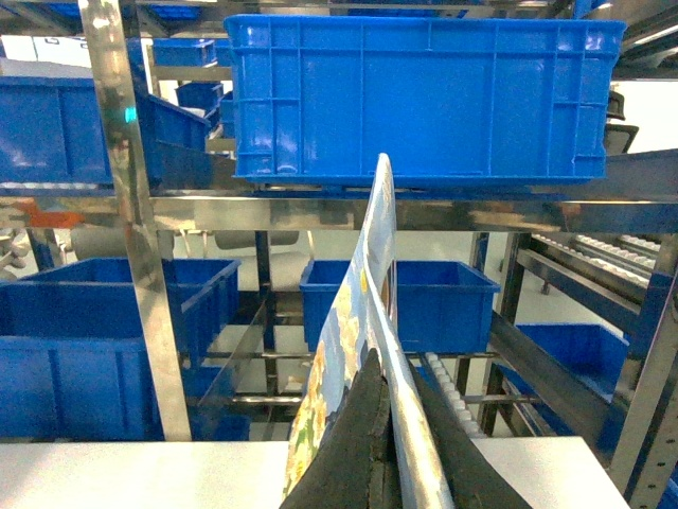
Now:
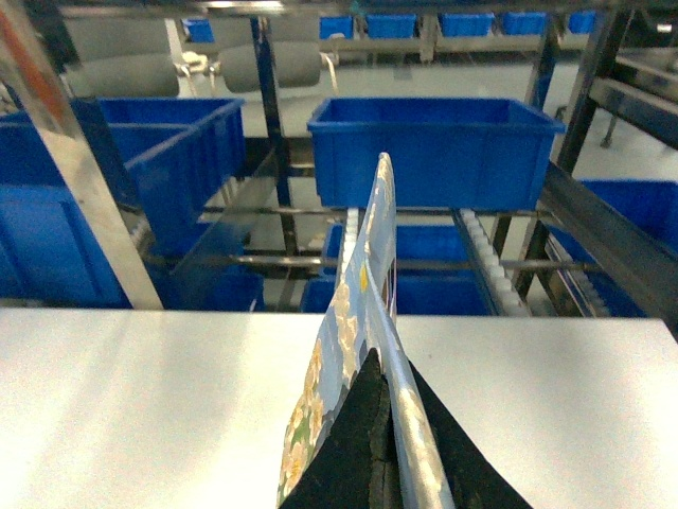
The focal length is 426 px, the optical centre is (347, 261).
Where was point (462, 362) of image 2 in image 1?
hidden
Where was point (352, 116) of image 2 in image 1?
[331, 275]
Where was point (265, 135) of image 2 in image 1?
[255, 289]
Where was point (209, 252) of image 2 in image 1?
[218, 393]
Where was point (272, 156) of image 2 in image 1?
[263, 307]
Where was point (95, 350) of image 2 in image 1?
[136, 477]
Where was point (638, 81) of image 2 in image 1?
[550, 253]
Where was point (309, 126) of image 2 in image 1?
[301, 287]
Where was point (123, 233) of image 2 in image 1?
[176, 376]
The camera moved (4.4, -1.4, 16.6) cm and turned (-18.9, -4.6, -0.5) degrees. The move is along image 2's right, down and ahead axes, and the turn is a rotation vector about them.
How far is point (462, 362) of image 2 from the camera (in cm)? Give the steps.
Match in image 1: hidden, so can't triangulate
Estimated depth ≈ 42.3 cm
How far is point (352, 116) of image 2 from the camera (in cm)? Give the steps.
Match in image 1: (331, 275)
Lens distortion: small
Corrected for the turn = (331, 275) rotated by (18.9, 4.6, 0.5) degrees = (366, 131)
Parallax in y = 131 - 116 = 15 px
Pixels from centre = 131 - 261 = -130 px
Depth = (focal length * move down - pixels from centre * move ahead) / parallax = (426 * (-1.4) - (-130) * 16.6) / 15 = (-596.4 - (-2158)) / 15 = 1561.6 / 15 = 104.1 cm
